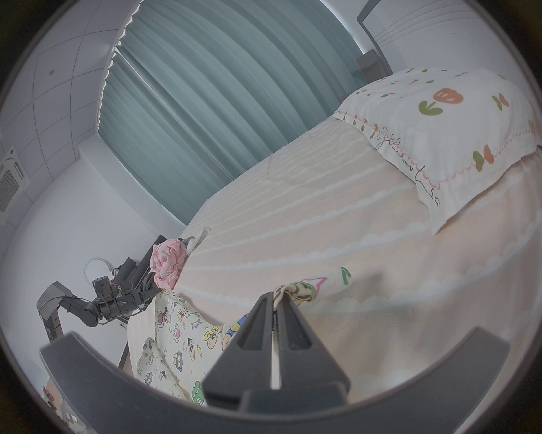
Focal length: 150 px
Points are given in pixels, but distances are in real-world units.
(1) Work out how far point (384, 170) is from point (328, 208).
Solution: approx. 13.0 centimetres
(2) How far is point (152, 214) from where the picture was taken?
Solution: approx. 209.4 centimetres
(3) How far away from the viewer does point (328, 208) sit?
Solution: approx. 25.9 centimetres
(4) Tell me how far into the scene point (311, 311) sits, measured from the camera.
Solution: approx. 15.3 centimetres
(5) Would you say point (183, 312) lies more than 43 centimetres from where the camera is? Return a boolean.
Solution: false
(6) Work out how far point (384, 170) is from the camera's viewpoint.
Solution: approx. 21.8 centimetres
